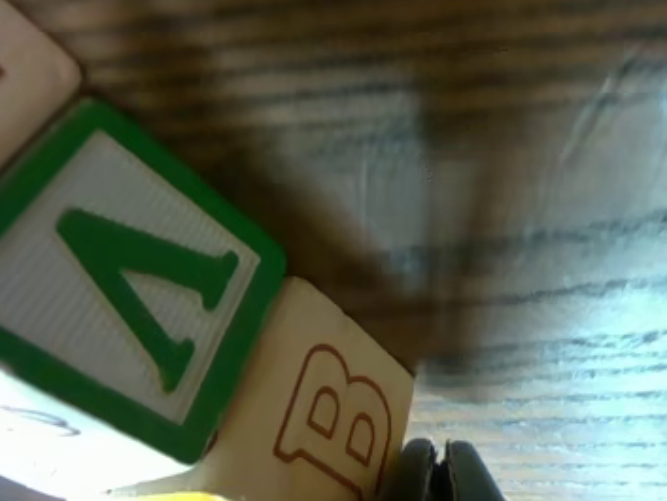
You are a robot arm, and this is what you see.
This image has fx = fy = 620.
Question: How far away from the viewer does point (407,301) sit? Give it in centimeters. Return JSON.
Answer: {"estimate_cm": 8.2}

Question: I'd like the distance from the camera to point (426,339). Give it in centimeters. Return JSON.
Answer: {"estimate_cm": 8.7}

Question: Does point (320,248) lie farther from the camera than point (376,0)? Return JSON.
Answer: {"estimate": true}

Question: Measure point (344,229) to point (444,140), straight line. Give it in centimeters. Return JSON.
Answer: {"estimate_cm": 1.9}

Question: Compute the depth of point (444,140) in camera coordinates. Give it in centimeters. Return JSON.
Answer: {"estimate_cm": 6.1}

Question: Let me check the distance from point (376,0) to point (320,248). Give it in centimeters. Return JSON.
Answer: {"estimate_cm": 3.4}

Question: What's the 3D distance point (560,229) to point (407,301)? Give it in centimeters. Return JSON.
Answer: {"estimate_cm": 2.4}

